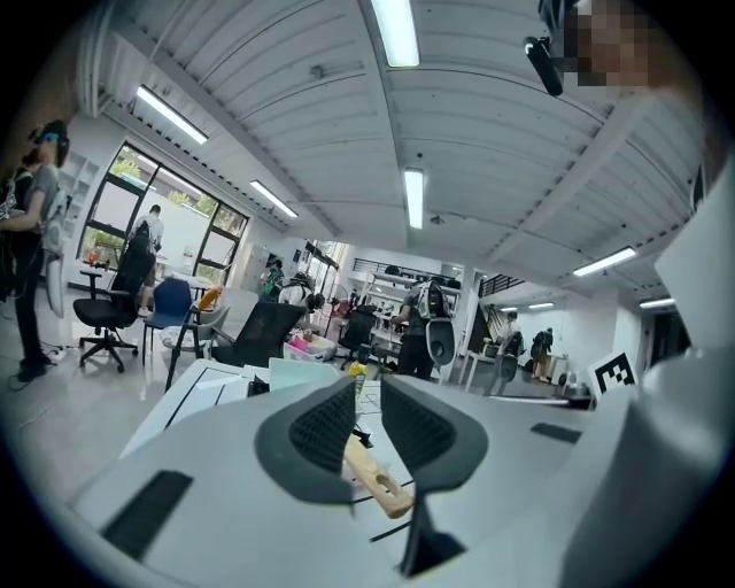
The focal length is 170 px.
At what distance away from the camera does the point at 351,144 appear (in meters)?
1.652

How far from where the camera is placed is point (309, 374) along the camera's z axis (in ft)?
1.233

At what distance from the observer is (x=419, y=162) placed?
5.538ft

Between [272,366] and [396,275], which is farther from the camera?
[396,275]

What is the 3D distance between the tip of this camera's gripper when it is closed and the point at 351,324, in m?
3.066

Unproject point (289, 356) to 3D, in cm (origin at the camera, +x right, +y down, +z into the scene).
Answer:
(-106.9, 87.7, 216.6)

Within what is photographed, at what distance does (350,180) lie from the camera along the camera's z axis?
2337mm

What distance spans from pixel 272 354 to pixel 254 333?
0.326m

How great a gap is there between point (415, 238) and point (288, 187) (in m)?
2.698

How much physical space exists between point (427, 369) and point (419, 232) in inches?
103.35

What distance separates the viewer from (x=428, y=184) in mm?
2004

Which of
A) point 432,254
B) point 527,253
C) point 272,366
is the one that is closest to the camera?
point 272,366

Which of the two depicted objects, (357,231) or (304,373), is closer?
(304,373)

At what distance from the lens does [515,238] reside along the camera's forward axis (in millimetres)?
2237

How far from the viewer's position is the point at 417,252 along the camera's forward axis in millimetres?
3764

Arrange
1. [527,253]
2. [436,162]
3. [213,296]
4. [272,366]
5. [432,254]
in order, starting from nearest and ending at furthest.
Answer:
[272,366]
[436,162]
[213,296]
[527,253]
[432,254]

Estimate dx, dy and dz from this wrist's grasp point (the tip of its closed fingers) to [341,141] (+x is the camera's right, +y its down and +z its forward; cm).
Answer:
(-32.1, -182.1, 152.9)

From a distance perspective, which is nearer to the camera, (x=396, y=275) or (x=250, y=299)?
(x=250, y=299)

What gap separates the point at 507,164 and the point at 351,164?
1.852 meters

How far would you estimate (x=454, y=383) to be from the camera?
3059mm

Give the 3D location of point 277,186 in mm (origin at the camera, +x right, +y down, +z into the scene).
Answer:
(-1726, -2012, 2765)

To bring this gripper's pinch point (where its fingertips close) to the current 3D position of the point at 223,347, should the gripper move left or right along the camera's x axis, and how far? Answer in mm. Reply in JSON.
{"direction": "left", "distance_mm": 1155}

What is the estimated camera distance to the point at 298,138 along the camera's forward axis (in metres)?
1.647

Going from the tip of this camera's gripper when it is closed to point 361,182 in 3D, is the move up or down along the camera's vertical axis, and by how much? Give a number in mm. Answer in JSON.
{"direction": "up", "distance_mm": 1699}

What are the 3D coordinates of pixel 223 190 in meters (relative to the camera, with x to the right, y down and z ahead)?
(-3.073, -2.176, 2.708)

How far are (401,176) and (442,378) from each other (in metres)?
3.464

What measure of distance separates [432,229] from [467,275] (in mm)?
1292
